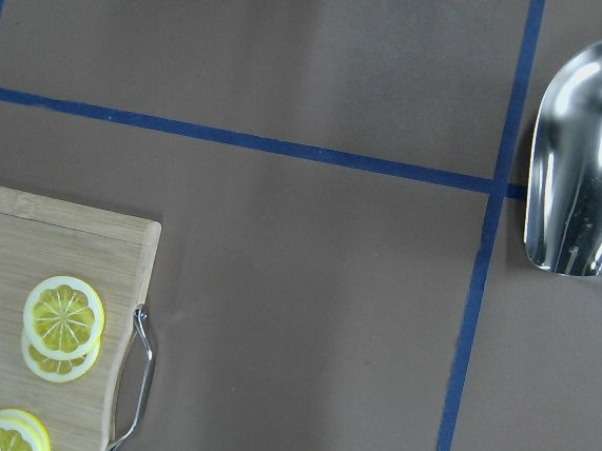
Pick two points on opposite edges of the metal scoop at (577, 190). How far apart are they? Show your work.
Actual size ≈ 13.8 cm
Opposite edges: (577, 55), (577, 275)
Size in pixels = 275 − 55 = 220 px
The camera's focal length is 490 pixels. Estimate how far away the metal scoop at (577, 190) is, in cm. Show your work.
Distance = focal length × actual size / size in pixels = 490 × 13.8 / 220 = 30.7 cm
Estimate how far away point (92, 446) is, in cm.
35.1
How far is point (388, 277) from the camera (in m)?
0.345
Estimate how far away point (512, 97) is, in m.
0.339
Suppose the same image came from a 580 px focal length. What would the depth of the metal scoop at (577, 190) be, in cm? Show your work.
Distance = focal length × actual size / size in pixels = 580 × 13.8 / 220 = 36.4 cm
